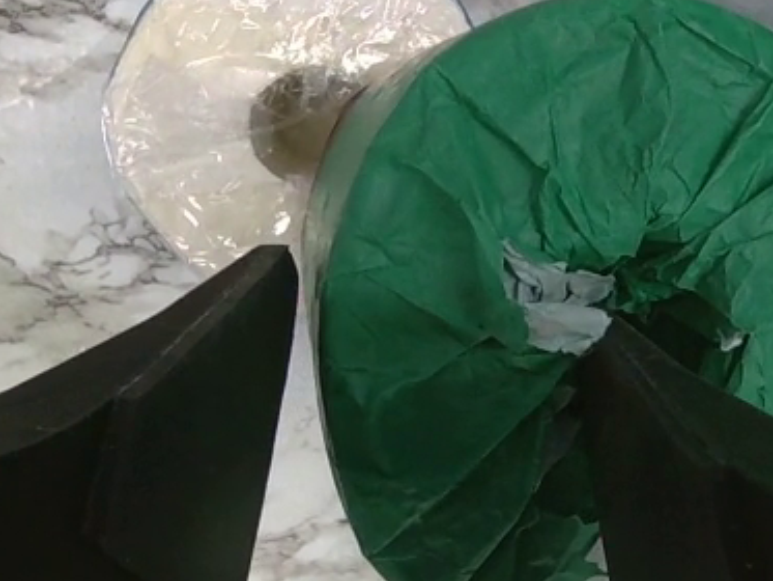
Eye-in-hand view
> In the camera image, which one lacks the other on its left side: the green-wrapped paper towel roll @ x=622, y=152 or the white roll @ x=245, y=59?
the white roll
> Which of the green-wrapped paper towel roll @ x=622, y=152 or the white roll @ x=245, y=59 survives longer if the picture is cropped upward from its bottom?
the white roll
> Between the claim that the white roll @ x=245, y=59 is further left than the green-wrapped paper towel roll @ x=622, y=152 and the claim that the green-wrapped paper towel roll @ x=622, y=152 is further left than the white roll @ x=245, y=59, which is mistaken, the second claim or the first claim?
the second claim
